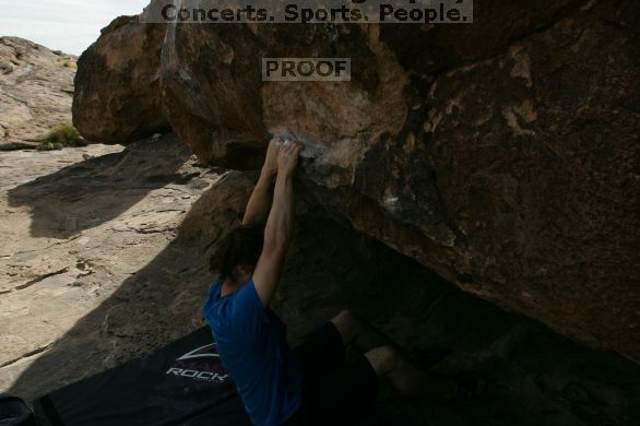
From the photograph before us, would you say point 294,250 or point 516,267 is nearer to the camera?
point 516,267

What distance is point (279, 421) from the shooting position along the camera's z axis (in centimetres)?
257

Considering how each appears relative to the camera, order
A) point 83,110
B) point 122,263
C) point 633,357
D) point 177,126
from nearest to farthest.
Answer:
point 633,357 < point 177,126 < point 122,263 < point 83,110

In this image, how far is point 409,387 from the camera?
278 centimetres

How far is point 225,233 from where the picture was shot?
444cm

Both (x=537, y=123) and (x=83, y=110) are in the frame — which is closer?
(x=537, y=123)

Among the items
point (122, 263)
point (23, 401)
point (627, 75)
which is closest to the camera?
point (627, 75)

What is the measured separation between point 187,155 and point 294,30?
4.50m

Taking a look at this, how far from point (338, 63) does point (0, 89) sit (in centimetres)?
1076

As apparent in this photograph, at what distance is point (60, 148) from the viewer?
8763 mm

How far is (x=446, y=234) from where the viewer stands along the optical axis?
2124 millimetres

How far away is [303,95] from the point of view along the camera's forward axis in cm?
243

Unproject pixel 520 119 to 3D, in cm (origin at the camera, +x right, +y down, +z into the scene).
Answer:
(57, -27, 179)

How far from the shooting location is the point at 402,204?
2209mm

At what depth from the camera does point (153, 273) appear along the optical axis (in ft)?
14.2

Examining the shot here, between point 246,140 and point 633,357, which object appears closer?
point 633,357

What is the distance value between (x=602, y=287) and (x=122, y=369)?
2.44 meters

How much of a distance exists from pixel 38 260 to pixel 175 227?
1060 millimetres

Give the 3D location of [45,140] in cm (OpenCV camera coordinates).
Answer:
(-399, -105, 896)

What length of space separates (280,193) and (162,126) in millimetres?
5115

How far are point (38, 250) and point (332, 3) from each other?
3.82 metres

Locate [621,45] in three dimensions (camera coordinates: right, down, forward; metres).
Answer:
(0.75, -0.42, 1.56)

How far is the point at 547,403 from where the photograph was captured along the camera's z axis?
9.09 feet
